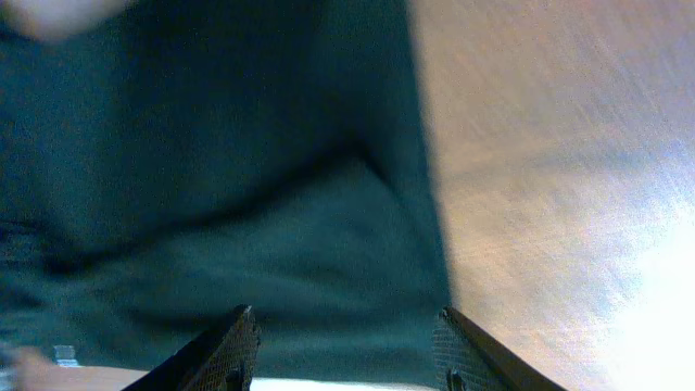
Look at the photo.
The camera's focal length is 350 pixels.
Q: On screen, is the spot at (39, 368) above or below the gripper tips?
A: below
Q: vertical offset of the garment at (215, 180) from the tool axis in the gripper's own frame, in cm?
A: down 2.6
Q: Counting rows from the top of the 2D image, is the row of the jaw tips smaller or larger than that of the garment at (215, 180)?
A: larger
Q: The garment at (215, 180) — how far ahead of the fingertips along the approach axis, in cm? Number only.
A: 16.4
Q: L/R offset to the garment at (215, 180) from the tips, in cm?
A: left 9.5
